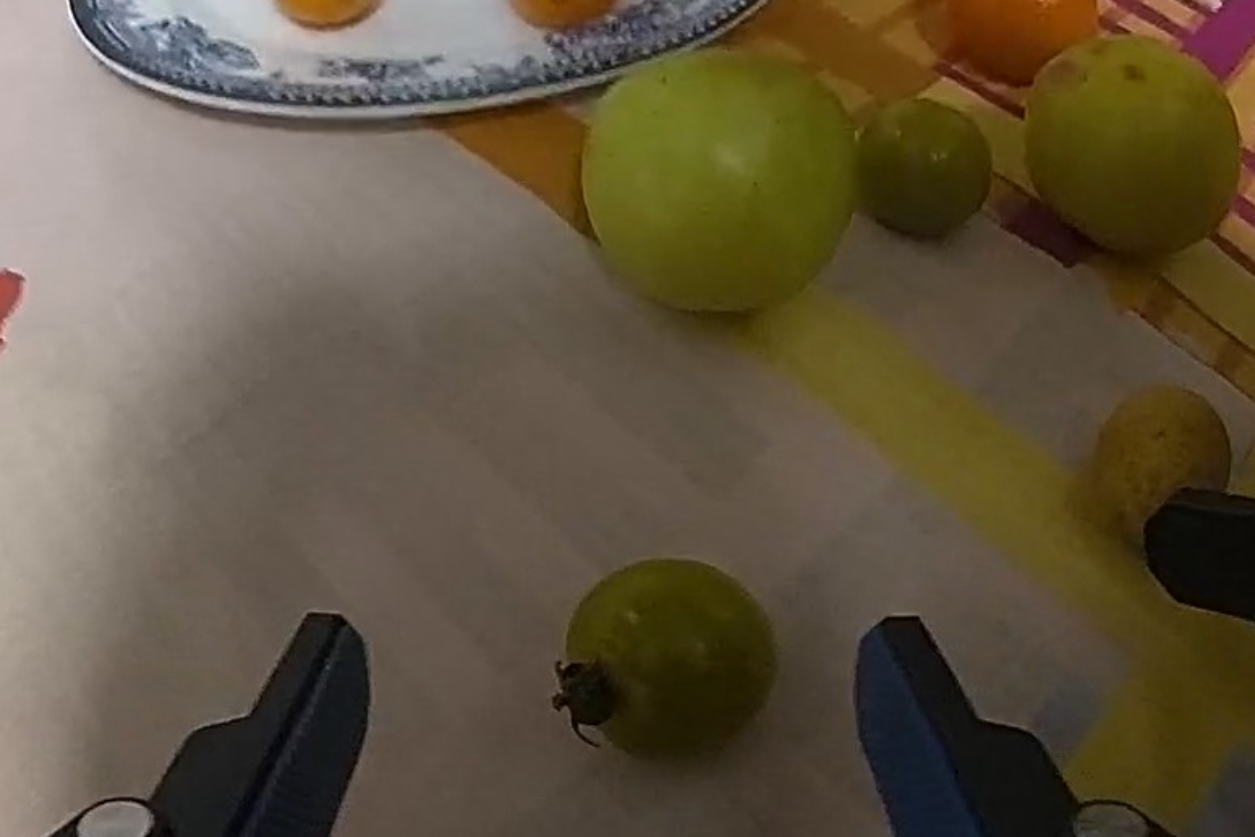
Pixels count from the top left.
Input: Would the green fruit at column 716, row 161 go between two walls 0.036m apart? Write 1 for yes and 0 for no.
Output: 0
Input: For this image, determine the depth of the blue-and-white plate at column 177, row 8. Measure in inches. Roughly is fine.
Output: ~10in
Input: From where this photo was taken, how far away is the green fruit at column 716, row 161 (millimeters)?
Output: ~160mm
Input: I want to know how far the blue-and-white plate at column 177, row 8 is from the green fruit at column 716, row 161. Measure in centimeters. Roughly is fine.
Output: ~17cm
